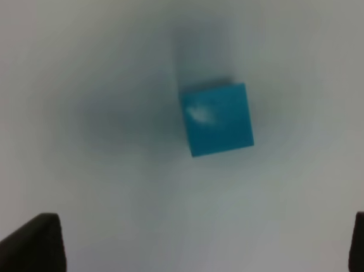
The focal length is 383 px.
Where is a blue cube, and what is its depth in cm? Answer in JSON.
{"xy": [218, 120], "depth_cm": 23.8}
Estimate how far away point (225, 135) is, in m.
0.239
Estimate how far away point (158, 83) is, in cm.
25.7
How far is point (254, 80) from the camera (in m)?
0.266
